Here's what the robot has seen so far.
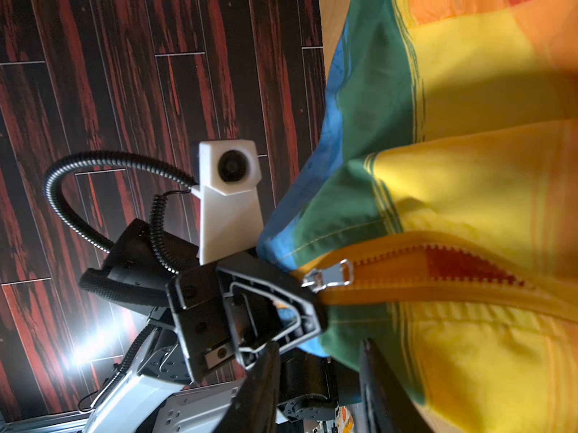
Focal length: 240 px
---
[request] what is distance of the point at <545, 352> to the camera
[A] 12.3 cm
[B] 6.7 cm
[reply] B
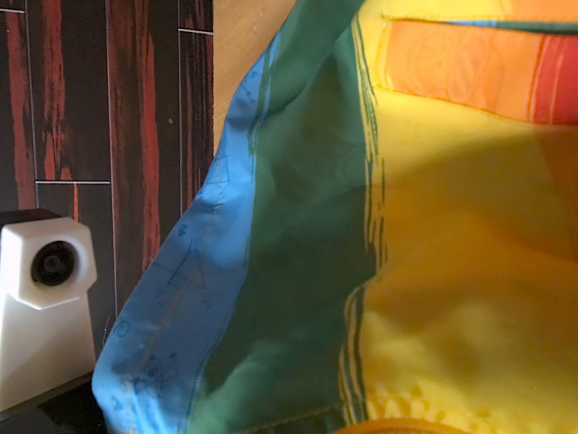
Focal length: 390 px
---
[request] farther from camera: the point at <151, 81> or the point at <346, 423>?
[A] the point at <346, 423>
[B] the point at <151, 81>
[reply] B
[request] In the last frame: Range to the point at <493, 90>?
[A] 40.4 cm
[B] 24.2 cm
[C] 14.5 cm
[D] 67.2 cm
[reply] C
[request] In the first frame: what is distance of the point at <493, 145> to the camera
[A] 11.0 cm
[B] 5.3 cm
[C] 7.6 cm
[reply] C
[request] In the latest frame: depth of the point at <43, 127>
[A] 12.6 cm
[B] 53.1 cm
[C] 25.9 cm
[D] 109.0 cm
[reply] B
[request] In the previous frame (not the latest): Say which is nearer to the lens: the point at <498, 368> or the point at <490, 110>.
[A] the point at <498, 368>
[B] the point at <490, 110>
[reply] A
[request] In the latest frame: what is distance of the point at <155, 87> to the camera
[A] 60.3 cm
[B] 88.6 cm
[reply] A
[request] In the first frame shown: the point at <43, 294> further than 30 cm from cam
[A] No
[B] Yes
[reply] B
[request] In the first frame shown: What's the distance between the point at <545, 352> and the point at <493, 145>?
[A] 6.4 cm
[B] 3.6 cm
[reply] A
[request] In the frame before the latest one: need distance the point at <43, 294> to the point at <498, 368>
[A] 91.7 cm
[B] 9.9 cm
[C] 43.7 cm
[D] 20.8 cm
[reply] A
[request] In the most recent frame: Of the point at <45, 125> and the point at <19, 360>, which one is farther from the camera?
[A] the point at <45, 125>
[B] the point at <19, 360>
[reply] A
